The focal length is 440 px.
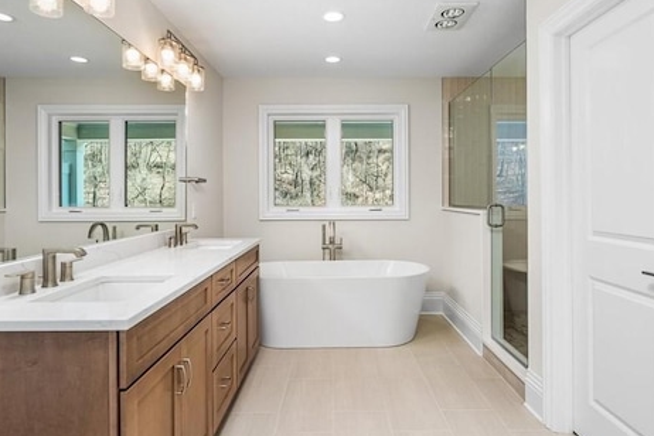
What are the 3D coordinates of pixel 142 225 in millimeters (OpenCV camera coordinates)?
(-1155, 42, 2758)

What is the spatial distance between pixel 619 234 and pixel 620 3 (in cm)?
99

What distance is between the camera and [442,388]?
2834mm

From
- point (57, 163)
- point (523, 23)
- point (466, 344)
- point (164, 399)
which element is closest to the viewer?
point (164, 399)

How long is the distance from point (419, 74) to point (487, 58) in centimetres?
70

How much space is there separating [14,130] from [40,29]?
18.5 inches

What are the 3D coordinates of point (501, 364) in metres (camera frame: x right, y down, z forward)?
(1.20, 1.00, 3.05)

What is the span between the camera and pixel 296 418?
249 cm

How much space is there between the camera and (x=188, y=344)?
1.81m

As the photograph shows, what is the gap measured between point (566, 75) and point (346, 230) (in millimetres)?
2690

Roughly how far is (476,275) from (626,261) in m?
1.75

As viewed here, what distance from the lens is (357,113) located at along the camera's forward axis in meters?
4.45

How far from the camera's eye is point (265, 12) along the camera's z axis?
277cm

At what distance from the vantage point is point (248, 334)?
10.0ft

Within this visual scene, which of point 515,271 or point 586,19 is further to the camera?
point 515,271

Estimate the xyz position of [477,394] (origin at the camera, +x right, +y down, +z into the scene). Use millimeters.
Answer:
(932, 1080, 2757)

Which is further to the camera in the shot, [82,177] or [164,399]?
[82,177]

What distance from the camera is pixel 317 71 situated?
13.7 feet

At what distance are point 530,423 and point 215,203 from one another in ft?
10.0

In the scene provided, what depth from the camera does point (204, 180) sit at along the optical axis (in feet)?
11.5

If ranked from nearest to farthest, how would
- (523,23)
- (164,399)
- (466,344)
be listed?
(164,399)
(523,23)
(466,344)

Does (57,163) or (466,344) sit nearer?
(57,163)

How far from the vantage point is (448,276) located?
4439 millimetres
